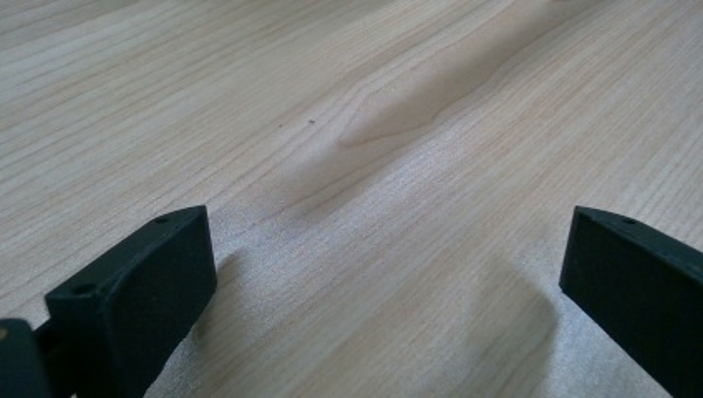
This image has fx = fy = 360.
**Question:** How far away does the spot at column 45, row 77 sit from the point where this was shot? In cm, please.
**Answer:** 12.8 cm

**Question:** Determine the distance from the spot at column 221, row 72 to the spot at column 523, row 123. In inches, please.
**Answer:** 4.5 in

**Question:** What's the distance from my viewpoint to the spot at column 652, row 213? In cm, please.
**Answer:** 11.8 cm

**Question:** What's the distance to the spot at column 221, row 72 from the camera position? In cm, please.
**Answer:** 13.4 cm

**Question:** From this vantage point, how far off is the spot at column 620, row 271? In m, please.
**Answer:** 0.072 m

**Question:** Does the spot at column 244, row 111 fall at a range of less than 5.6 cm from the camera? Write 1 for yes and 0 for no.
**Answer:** 0

